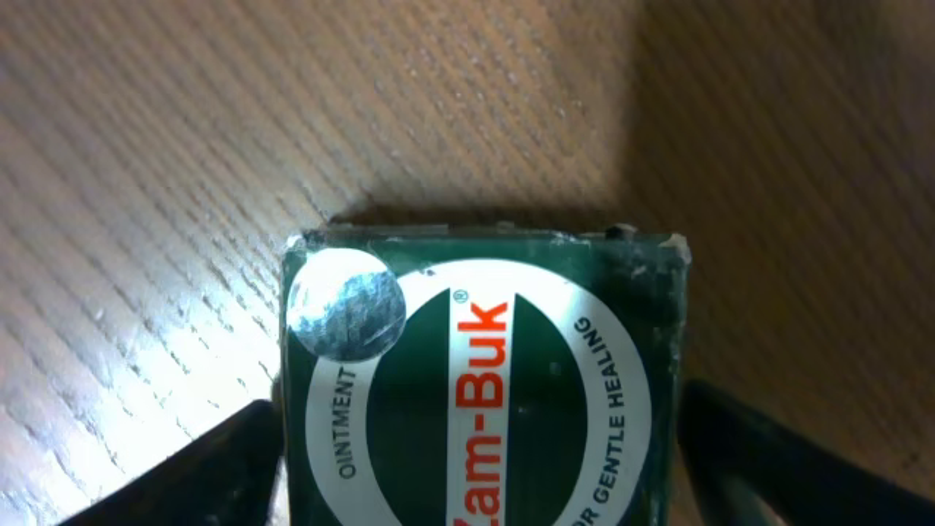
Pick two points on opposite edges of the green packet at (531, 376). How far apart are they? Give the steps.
Actual span ≈ 6.0 cm
Opposite edges: (282, 376), (677, 376)
Span in pixels = 677 - 282 = 395 px
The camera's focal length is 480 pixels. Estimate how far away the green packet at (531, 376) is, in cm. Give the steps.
Depth = focal length · actual span / span in pixels = 480 · 6.0 / 395 = 7.3 cm
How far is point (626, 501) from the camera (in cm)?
7.4
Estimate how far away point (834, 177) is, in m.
0.10
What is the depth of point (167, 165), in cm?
8.9
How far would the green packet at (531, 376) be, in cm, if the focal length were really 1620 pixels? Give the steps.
Depth = focal length · actual span / span in pixels = 1620 · 6.0 / 395 = 24.6 cm
